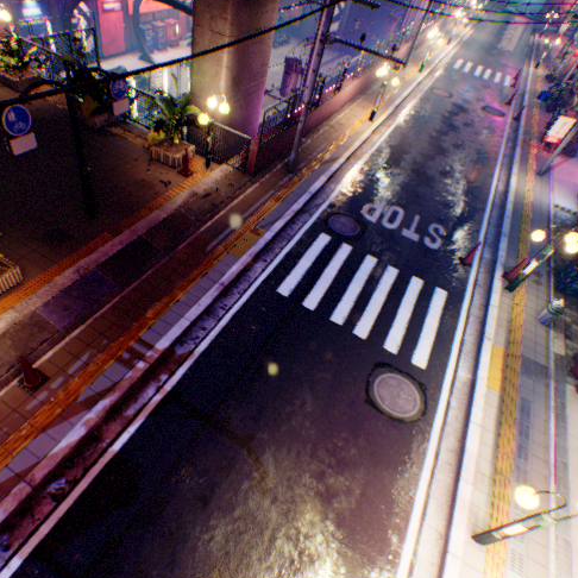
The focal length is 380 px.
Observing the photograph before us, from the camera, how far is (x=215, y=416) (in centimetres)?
722

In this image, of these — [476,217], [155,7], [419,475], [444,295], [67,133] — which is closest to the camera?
[419,475]

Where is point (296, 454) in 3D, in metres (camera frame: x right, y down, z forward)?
(0.12, 3.16, 7.11)

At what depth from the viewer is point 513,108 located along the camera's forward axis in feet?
84.7

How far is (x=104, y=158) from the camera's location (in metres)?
11.6

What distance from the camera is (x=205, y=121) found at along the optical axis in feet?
36.1

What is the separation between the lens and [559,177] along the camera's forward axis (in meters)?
18.9

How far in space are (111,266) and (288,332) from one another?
448 cm

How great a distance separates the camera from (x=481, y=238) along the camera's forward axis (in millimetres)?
14061

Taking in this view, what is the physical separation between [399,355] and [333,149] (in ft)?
32.1

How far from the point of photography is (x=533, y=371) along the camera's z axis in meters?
9.81

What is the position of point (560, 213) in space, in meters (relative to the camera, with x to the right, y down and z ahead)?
(10.74, -2.95, 16.36)

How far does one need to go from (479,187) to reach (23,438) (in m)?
17.8

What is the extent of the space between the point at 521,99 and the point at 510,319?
77.0 feet

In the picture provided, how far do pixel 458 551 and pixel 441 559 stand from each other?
12.3 inches

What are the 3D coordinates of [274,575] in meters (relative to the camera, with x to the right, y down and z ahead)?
(-0.24, 4.45, 5.71)

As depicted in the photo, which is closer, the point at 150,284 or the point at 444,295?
the point at 150,284

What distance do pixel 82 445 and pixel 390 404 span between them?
618 centimetres

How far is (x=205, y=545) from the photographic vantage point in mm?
5736

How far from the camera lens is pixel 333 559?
19.9ft

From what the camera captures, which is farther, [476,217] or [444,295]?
[476,217]

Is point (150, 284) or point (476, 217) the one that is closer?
point (150, 284)

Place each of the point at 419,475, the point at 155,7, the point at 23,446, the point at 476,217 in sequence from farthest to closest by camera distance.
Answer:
the point at 155,7 > the point at 476,217 > the point at 419,475 > the point at 23,446
